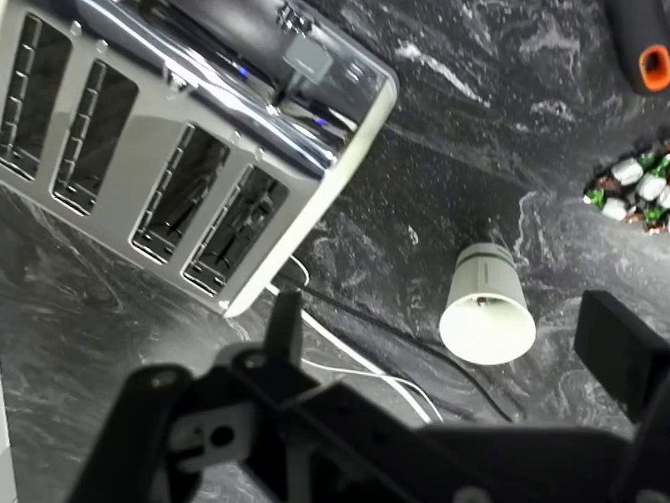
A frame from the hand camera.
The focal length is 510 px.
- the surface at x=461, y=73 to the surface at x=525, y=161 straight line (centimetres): 11
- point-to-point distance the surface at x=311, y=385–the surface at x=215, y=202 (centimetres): 30
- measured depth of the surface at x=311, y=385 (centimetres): 10
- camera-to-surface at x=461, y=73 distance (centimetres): 47
